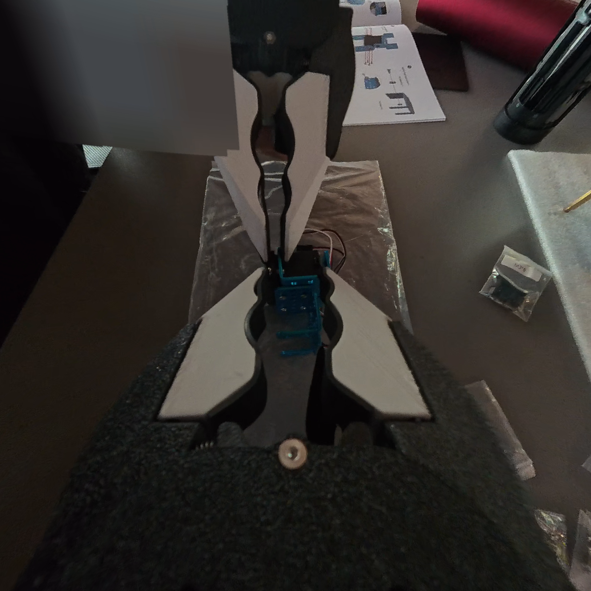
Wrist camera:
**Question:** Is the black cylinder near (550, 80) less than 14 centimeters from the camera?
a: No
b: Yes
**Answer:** a

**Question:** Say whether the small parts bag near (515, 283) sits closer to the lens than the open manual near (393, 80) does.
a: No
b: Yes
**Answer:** b

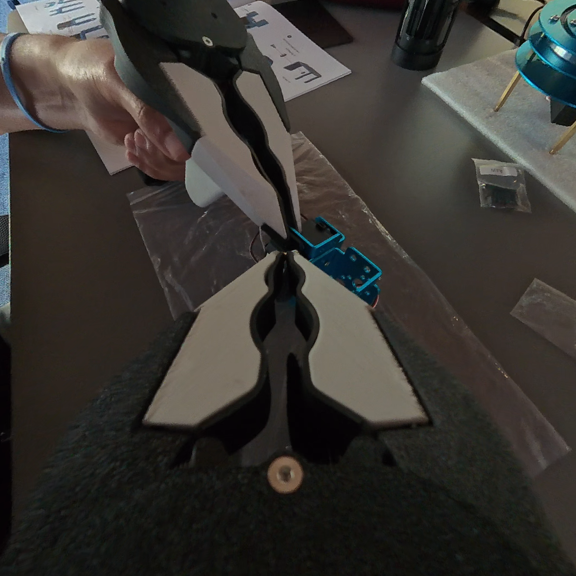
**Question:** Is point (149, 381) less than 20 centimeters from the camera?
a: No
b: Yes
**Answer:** b

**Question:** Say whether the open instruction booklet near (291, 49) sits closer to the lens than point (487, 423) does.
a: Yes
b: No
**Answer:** b

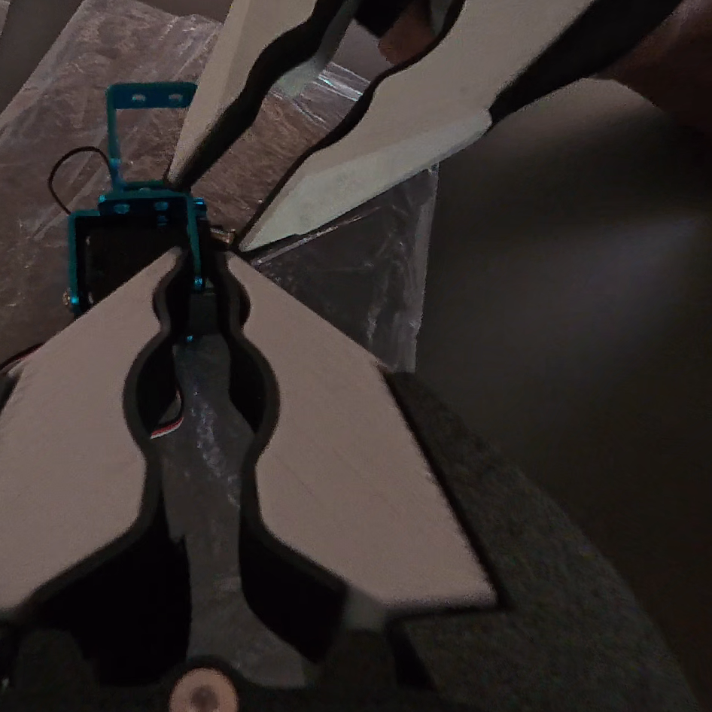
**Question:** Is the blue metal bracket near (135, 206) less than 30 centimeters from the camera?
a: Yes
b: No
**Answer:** a

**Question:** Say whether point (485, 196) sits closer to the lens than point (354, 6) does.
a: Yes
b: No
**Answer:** b

